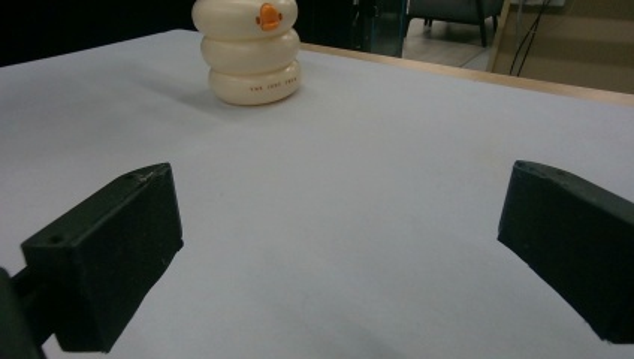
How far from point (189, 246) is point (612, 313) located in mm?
181

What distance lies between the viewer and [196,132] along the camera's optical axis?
300mm

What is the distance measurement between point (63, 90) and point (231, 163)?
0.31 metres

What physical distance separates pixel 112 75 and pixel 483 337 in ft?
1.69

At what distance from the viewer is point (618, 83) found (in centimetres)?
112.7

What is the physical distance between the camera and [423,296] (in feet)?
0.50

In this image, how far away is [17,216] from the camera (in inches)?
8.46

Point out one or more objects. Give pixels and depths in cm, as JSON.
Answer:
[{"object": "cup", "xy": [253, 51], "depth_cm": 30.6}]

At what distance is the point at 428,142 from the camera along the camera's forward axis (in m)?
0.27

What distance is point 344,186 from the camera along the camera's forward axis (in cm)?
22.5

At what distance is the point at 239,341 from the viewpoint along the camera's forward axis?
0.14 meters

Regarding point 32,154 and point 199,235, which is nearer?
point 199,235

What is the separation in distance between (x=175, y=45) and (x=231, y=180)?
1.487 feet

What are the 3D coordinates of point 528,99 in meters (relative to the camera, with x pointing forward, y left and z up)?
(0.324, -0.213, 0.080)

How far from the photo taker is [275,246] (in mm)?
184

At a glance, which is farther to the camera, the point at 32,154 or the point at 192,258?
the point at 32,154

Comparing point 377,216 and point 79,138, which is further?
point 79,138

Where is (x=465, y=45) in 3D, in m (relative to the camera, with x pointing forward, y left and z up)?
(3.010, -1.391, 1.245)
